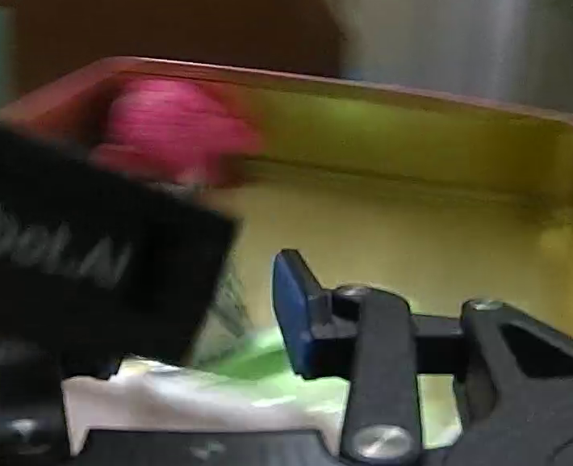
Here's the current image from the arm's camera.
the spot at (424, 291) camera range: 30.5 centimetres
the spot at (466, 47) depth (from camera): 56.3 centimetres
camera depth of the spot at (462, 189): 39.5 centimetres
